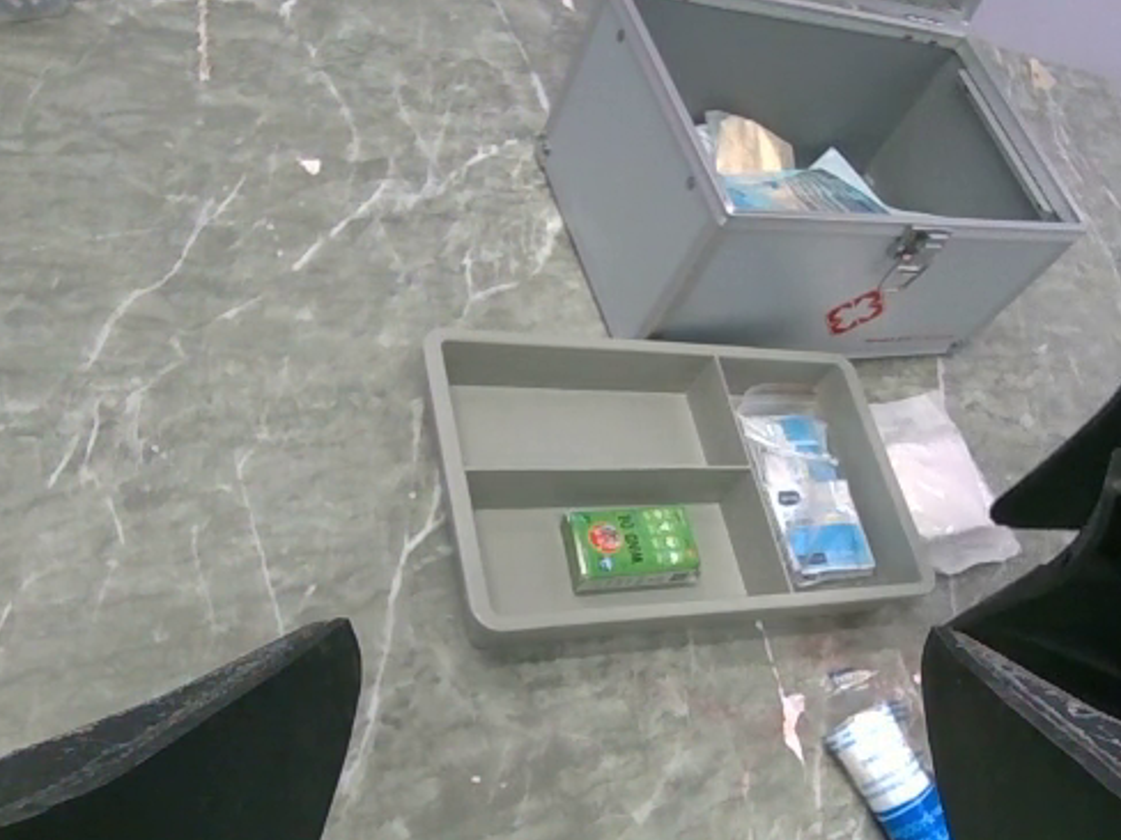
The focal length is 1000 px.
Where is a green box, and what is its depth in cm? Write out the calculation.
Pixel: (628, 542)
Edges: (569, 553), (695, 541)
Size in pixels = √((695 − 569)² + (553 − 541)²) = 127 px
Real size ≈ 5.8 cm
Depth = focal length × real size ÷ size in pixels = 1000 × 5.8 ÷ 127 = 45.7 cm
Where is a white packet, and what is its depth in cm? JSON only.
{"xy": [947, 492], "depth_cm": 55.2}
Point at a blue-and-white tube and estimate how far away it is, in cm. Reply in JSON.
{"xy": [864, 742], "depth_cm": 43.9}
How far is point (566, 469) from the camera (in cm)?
44.0
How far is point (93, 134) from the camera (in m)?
0.446
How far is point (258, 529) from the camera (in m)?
0.393
